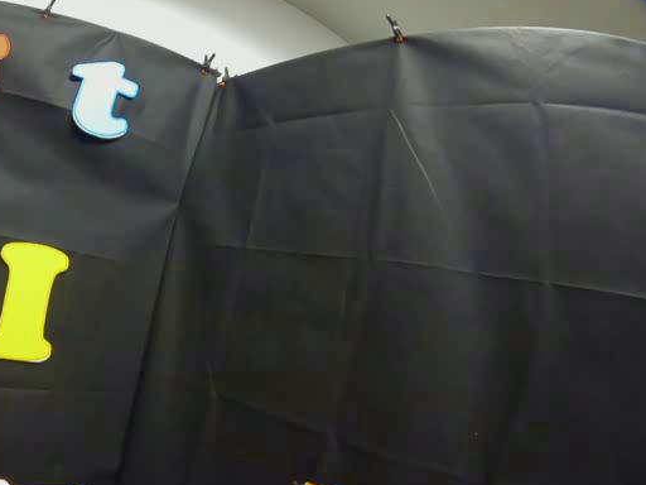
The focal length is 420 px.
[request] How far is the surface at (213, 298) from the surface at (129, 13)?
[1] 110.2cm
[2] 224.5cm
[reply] 1
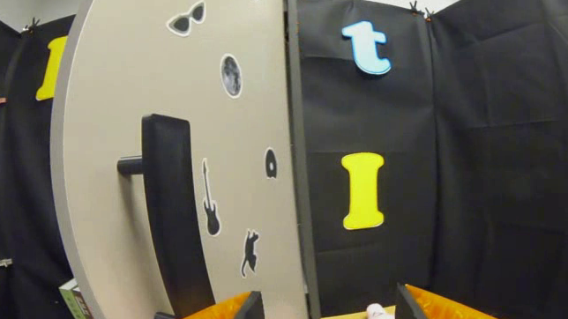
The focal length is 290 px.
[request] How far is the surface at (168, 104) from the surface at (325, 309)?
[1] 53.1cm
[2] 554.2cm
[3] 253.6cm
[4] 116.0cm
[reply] 4
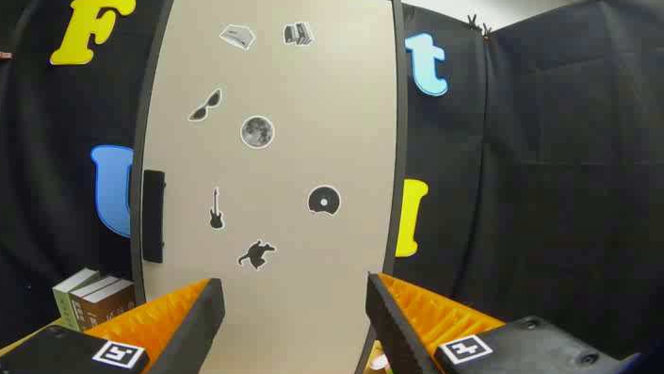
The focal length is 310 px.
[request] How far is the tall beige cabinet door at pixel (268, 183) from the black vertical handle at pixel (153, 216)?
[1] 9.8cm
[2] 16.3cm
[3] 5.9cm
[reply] 2
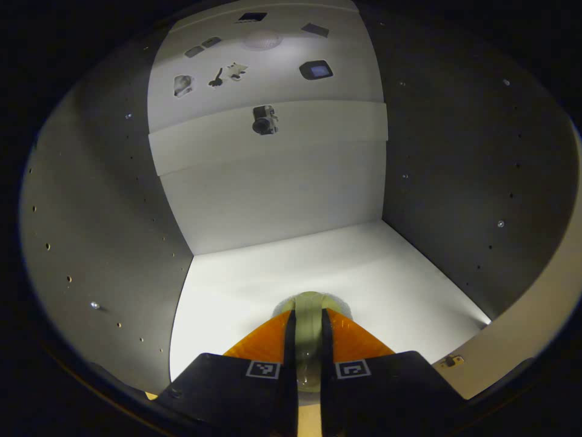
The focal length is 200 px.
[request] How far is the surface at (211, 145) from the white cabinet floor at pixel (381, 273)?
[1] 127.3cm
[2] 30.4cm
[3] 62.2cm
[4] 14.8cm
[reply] 2
